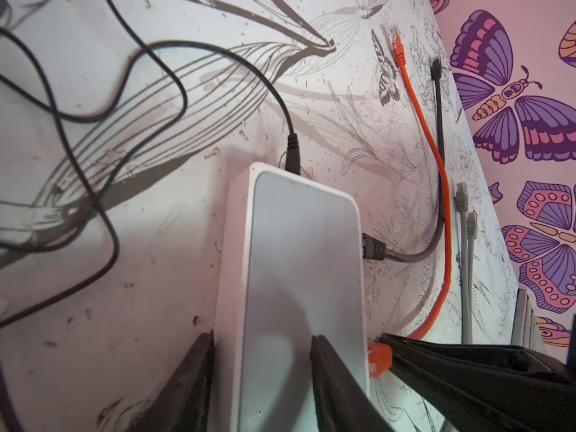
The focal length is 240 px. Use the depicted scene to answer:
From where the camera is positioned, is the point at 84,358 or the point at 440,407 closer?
the point at 84,358

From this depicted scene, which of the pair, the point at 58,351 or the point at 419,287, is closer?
the point at 58,351

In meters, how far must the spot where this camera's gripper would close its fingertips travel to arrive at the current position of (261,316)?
0.016

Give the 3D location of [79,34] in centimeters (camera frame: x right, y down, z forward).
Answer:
(-7.8, -6.4, 8.2)

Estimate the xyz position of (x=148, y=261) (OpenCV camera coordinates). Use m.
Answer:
(-0.052, 0.016, 0.086)

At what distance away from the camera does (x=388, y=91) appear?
0.920ft

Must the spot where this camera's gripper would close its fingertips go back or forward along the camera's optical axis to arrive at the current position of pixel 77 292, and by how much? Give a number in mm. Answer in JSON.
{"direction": "back", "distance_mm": 24}

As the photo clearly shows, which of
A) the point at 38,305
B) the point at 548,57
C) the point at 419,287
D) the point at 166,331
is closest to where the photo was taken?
the point at 38,305

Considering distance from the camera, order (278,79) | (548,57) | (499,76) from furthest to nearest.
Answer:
(499,76)
(548,57)
(278,79)

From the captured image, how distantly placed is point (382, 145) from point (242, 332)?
217mm

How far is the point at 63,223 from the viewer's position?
0.071 metres

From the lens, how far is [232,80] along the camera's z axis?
128 millimetres

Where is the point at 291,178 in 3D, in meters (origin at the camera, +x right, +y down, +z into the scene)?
(0.001, -0.016, 0.111)

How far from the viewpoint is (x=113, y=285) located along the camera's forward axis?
3.05 inches

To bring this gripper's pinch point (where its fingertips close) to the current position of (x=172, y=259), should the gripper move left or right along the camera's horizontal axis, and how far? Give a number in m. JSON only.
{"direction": "left", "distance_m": 0.035}

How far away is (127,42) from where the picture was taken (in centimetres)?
9.3

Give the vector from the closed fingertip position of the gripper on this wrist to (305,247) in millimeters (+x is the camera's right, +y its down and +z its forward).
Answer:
(18, -36, 14)

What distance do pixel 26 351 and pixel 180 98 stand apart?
0.100m

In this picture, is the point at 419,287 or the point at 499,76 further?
the point at 499,76

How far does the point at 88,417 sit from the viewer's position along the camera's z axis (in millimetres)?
68

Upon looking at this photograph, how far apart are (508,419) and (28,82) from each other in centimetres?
22.0

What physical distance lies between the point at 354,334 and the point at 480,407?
0.212 ft

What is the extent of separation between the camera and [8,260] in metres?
0.061

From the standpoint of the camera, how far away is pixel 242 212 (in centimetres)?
9.6

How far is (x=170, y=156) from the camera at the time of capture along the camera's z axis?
0.098m

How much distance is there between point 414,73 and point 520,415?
0.369m

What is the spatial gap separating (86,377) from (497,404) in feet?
0.539
